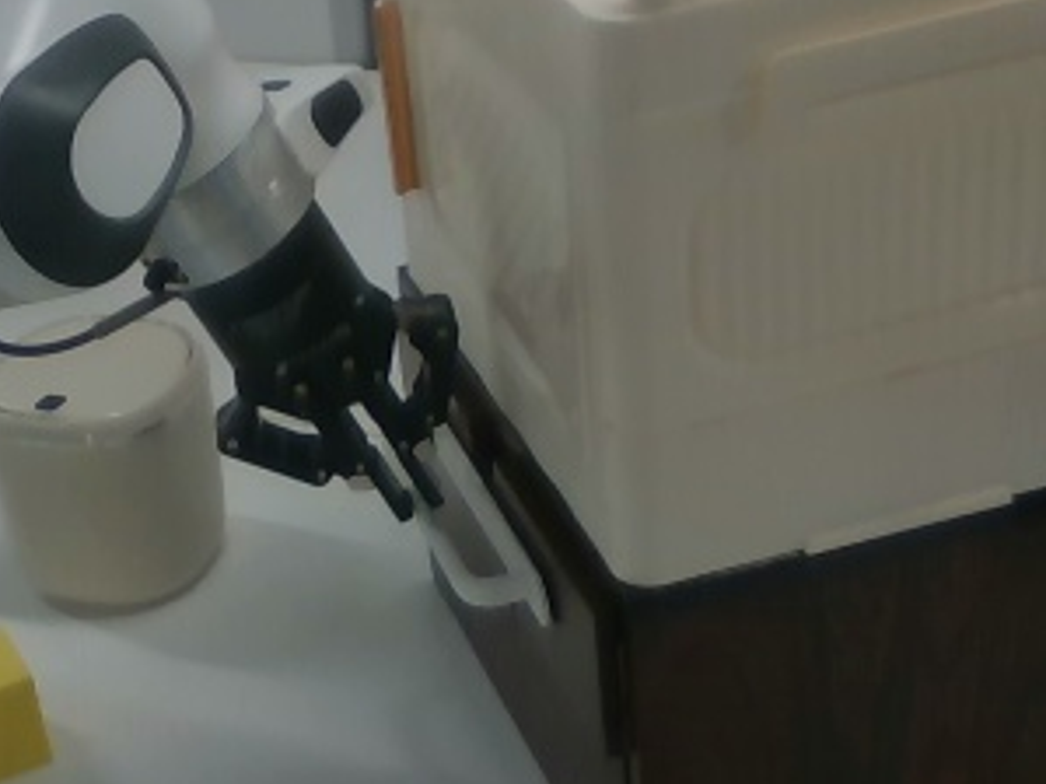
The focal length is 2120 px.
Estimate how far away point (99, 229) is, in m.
0.81
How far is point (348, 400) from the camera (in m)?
1.00
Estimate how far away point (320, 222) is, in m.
0.94
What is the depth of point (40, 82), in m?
0.80
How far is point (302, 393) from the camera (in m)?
0.98
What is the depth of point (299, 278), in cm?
93.3
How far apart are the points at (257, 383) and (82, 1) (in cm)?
22.0
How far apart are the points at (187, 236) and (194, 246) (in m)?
0.006
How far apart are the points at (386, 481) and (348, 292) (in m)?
0.12
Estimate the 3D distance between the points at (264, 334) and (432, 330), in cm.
8.4
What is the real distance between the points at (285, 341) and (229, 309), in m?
0.03
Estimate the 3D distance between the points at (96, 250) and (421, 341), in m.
0.22
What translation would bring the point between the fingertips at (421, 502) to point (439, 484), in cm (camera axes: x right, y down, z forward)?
0.8, -0.8, -1.4
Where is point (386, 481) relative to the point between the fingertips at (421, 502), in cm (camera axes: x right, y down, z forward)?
-1.8, -1.0, -2.1
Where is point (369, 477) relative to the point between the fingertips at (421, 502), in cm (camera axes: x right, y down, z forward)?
-2.7, -1.1, -2.6
